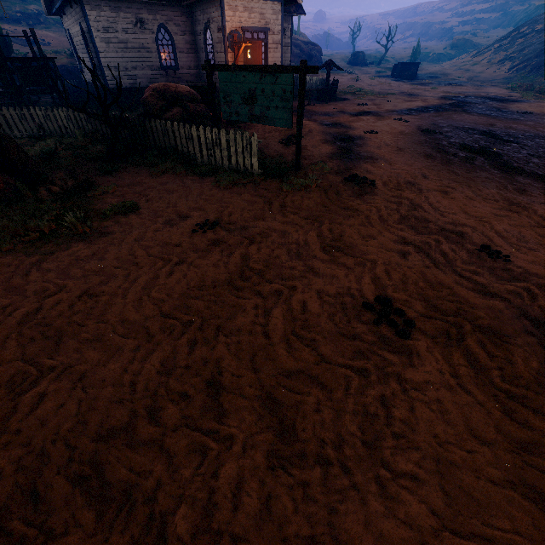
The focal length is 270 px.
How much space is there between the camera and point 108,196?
20.1 ft

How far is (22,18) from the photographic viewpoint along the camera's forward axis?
35094mm

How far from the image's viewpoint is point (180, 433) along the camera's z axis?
7.35 ft

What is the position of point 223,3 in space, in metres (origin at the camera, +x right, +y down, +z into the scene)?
(-2.56, -14.05, 14.25)

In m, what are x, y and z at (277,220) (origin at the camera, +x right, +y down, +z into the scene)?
(0.09, -0.98, 5.20)

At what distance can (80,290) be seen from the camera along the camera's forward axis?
12.0 ft

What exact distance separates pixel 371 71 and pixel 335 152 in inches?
1936

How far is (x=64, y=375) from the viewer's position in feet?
8.80

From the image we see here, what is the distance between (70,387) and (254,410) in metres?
1.77

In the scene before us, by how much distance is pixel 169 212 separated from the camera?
546 centimetres

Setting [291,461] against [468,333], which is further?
[468,333]

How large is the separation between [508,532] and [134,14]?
23160mm

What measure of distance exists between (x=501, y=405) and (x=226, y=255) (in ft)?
12.0

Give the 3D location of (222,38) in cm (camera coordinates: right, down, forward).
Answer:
(-279, -1307, 1523)

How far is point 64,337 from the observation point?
10.0 ft

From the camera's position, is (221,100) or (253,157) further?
(221,100)

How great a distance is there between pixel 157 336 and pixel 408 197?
5.76 meters

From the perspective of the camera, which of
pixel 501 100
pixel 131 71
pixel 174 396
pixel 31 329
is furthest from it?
pixel 501 100

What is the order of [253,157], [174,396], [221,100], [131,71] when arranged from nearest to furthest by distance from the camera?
[174,396] < [253,157] < [221,100] < [131,71]

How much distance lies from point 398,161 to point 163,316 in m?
7.97

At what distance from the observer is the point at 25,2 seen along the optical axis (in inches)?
1603

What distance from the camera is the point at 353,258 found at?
4.17 meters

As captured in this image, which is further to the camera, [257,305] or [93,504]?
[257,305]
